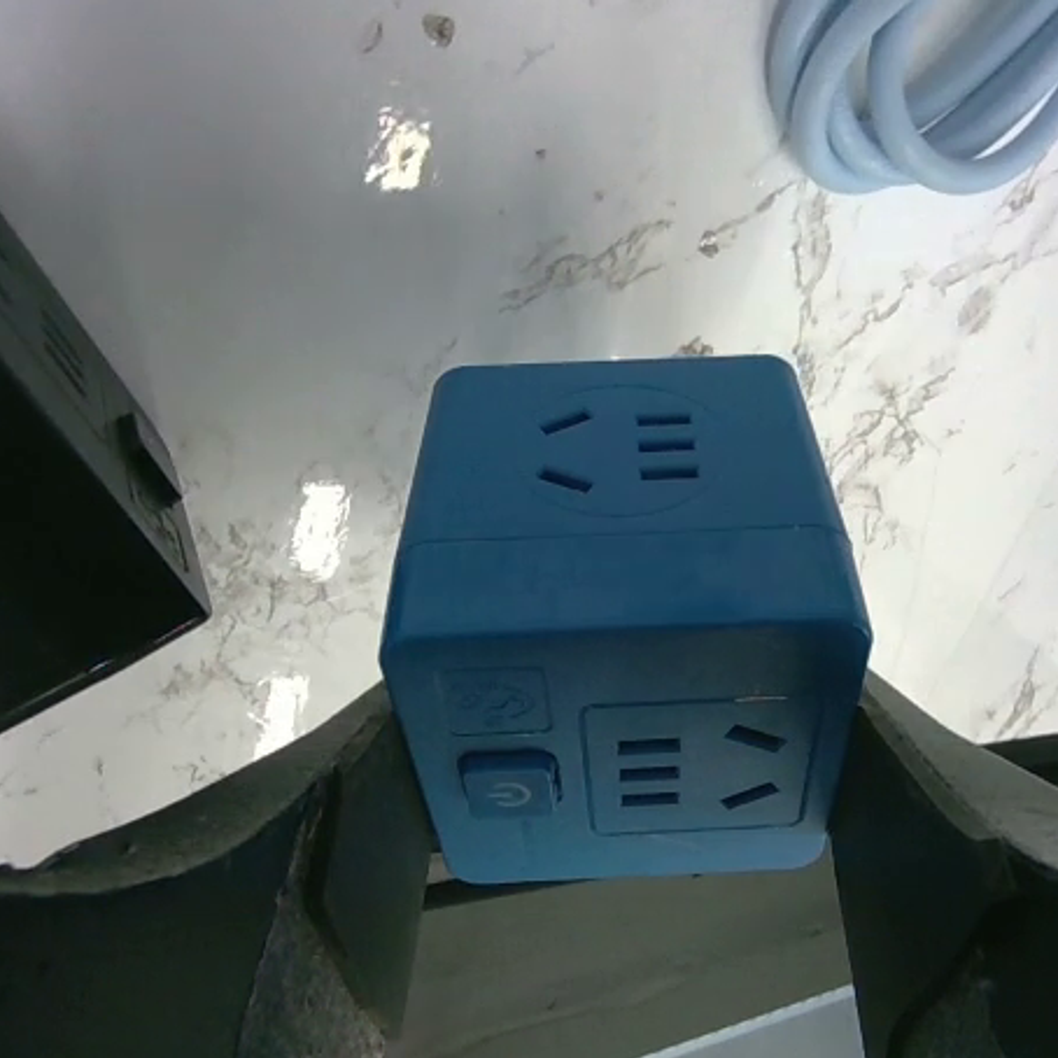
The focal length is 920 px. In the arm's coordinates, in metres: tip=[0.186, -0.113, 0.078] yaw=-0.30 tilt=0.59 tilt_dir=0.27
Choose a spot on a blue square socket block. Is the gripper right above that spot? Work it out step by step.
Blue square socket block: pixel (625, 642)
Where the gripper would land: (632, 677)
Gap right in the picture: about -0.016 m
Gap up in the picture: about 0.033 m
Picture right, in the arm's axes = (cos(yaw), sin(yaw)) = (cos(-0.30), sin(-0.30)) = (0.955, -0.296)
Picture up, in the arm's axes = (-sin(yaw), cos(yaw)) = (0.296, 0.955)
Move = gap right * picture right + gap up * picture up = -0.016 * (0.955, -0.296) + 0.033 * (0.296, 0.955) = (-0.006, 0.036) m
Goal = tip + move = (0.186, -0.113) + (-0.006, 0.036) = (0.180, -0.077) m
Length of the move = sqrt((-0.006)^2 + 0.036^2) = 0.036 m
Lined up (within 0.02 m)? 0.036 >= 0.02, so no
